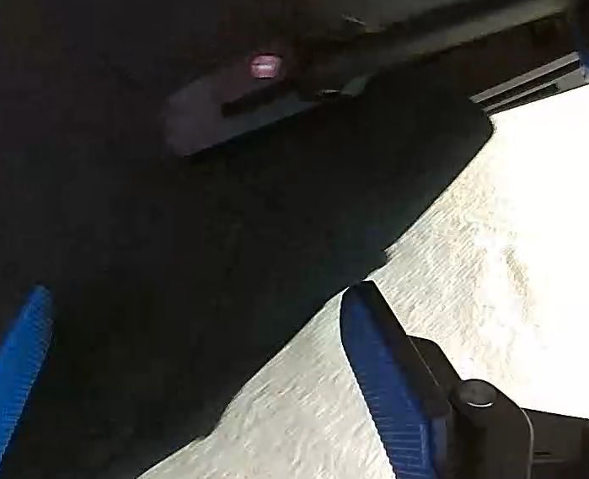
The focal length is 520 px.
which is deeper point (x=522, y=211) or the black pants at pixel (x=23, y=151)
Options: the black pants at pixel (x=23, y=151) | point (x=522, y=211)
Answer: point (x=522, y=211)
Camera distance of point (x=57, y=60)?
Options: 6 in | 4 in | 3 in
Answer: 6 in
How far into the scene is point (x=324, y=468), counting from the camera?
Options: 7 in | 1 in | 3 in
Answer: 7 in
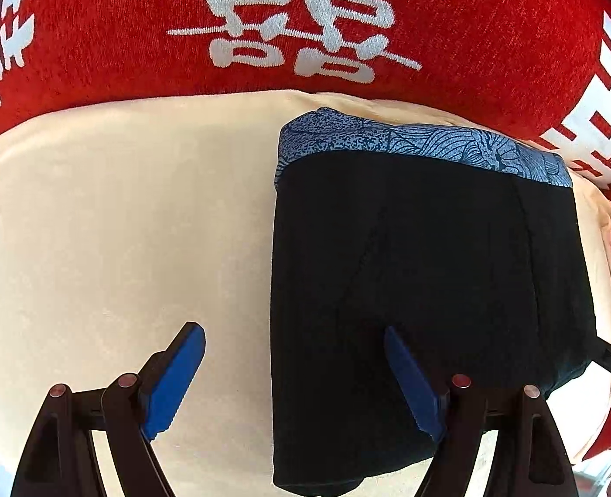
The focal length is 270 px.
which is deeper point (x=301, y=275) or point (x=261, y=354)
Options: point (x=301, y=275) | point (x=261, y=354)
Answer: point (x=261, y=354)
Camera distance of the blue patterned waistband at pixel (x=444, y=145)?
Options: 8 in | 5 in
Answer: 5 in
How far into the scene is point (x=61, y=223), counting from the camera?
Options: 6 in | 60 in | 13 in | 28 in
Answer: 6 in
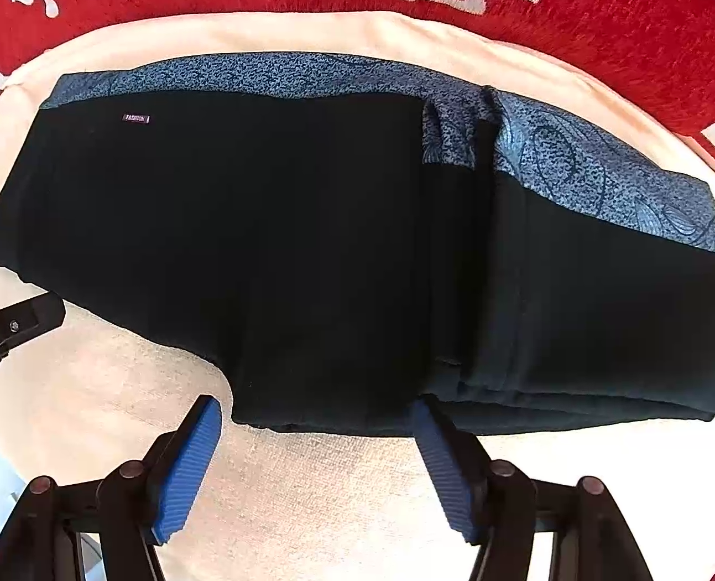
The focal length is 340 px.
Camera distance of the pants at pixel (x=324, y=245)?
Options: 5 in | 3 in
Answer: 5 in
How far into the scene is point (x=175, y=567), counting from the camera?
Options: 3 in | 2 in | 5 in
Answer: 5 in
